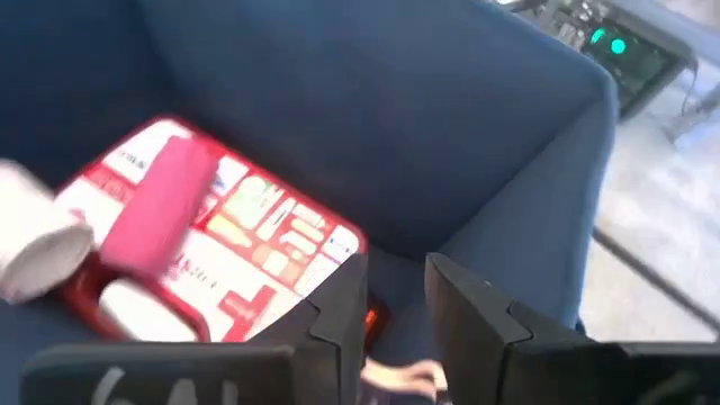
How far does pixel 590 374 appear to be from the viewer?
40 millimetres

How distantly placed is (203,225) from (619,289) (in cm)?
176.3

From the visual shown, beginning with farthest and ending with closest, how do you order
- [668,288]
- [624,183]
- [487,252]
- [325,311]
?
[624,183], [668,288], [487,252], [325,311]

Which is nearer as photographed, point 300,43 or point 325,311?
point 325,311

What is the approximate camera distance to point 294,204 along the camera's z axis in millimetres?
317

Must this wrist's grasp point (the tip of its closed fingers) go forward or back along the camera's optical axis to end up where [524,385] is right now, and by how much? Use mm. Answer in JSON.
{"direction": "back", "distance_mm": 55}

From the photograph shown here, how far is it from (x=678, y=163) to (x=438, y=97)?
258.0 centimetres

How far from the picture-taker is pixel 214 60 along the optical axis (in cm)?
32.4

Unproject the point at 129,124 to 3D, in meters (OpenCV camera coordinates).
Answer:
(-0.226, -0.079, 0.354)

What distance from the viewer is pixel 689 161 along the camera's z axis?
213.9 cm

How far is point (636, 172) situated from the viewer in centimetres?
197.9

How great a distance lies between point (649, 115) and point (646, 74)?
0.454 m

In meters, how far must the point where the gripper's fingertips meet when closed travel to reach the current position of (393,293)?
0.278

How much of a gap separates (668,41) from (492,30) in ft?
7.997

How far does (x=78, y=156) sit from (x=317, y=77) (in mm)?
226

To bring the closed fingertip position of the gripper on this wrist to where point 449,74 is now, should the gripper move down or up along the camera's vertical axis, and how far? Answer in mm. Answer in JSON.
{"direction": "up", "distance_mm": 104}

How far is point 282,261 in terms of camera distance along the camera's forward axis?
0.287m

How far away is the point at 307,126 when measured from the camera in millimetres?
326

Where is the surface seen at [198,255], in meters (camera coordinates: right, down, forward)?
(-0.124, 0.039, 0.276)

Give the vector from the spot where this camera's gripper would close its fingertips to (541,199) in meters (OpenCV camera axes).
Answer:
(0.086, -0.021, 0.087)

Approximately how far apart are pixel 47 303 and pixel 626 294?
1856 millimetres

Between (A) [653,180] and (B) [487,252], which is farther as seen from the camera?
(A) [653,180]

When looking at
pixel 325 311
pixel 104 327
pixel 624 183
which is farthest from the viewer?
pixel 624 183

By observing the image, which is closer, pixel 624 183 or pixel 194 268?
pixel 194 268

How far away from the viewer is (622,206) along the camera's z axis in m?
1.813

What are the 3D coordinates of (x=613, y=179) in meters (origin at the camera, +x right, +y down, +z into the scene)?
(1.329, -0.134, 1.915)

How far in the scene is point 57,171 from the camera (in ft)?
1.014
